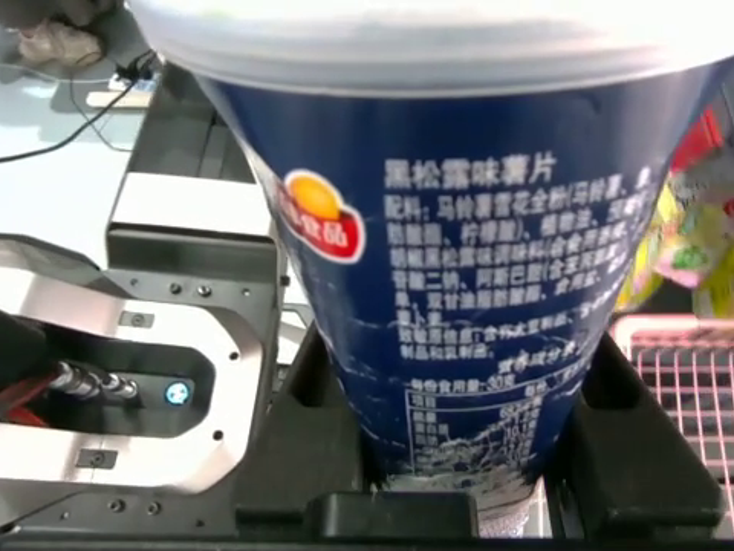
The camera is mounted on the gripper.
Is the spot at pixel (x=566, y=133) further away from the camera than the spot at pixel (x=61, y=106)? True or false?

False.

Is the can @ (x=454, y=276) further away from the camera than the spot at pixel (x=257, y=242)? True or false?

False.

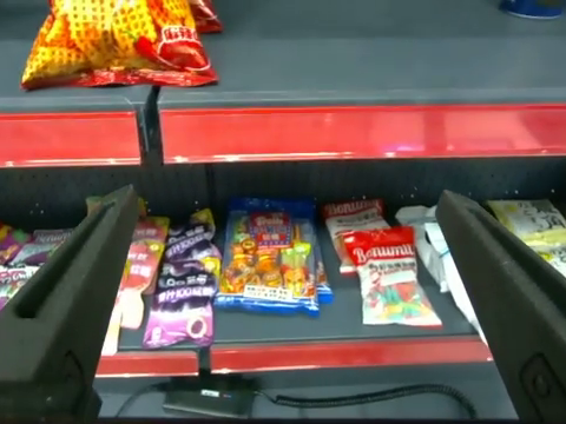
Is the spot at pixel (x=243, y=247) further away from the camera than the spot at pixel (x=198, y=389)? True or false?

False.

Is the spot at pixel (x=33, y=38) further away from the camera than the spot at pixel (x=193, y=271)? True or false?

False.

